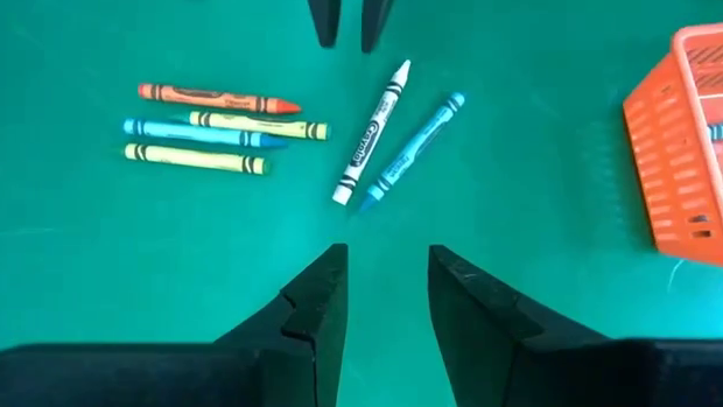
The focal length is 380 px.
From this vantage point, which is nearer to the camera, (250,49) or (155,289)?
(155,289)

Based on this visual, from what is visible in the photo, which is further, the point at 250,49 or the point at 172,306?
the point at 250,49

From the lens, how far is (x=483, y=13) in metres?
0.230

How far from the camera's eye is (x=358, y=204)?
210 mm

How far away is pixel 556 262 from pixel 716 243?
0.066 m

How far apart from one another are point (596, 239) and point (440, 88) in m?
0.122

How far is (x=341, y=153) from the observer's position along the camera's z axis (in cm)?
21.5

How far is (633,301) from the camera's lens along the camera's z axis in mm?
204

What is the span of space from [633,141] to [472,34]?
11.1 centimetres

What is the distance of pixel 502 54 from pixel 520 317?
0.201 meters

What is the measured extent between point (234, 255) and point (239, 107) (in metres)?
0.082

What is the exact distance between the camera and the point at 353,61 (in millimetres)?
224

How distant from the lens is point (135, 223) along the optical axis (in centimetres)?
20.6

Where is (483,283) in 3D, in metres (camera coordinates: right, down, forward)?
(0.026, 0.017, 0.081)

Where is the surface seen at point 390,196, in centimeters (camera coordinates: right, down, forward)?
(1.6, -0.4, 21.1)

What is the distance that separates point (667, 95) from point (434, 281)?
168 millimetres

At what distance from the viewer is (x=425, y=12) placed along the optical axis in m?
0.230

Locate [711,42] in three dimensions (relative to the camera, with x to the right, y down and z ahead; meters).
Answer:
(0.161, -0.074, 0.173)

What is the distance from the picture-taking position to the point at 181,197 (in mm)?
209

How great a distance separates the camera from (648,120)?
19.7 centimetres

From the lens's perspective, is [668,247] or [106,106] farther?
[106,106]
